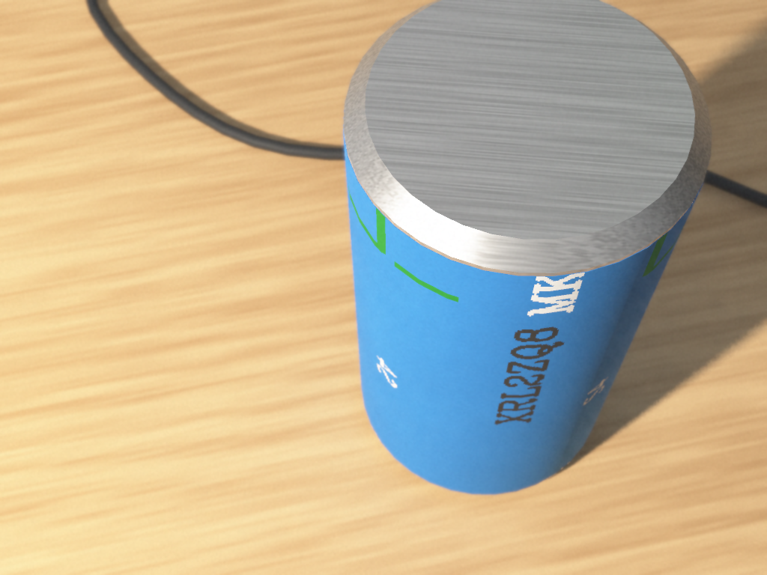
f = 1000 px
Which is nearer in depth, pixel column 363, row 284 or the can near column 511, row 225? can near column 511, row 225
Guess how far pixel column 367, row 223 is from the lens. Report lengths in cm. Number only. 18.1
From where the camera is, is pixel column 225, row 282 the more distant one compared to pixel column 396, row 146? yes
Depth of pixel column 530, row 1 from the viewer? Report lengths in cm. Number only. 18.9
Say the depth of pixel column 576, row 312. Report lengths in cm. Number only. 17.7
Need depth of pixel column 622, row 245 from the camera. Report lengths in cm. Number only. 16.5
